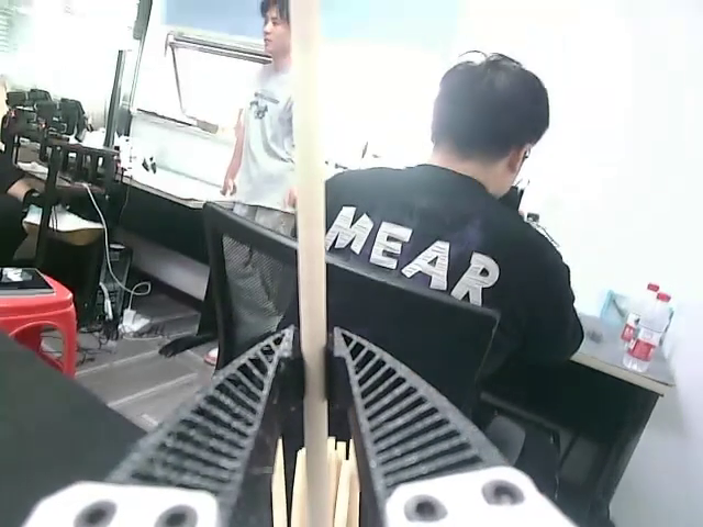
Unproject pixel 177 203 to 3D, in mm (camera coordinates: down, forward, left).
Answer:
(-154, 1470, 495)

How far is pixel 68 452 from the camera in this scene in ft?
1.398

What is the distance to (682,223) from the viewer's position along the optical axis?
1257 millimetres

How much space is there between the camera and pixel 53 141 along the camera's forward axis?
123.5 centimetres

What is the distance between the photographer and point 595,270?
1344 mm

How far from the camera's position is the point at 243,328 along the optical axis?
26.35 inches

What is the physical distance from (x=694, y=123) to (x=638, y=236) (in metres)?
0.304

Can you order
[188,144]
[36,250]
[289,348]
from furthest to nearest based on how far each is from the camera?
[188,144] > [36,250] > [289,348]

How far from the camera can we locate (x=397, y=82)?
1.532m

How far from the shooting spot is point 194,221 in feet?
4.920

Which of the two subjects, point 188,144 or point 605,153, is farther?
point 188,144

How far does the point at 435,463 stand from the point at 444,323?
0.484m

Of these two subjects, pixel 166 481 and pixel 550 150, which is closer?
pixel 166 481

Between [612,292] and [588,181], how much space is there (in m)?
0.302

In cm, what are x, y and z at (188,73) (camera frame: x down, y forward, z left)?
(-62.7, 171.3, 53.8)

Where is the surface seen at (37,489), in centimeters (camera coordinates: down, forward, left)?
(17.9, 38.3, 23.7)

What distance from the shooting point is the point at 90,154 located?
1.323 meters

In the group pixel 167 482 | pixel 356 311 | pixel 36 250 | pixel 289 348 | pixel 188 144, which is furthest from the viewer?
pixel 188 144

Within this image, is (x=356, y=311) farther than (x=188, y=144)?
No

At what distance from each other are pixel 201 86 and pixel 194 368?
37.74 inches

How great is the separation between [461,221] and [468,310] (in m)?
0.195

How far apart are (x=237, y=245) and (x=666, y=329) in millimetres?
1122

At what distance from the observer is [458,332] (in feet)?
1.832
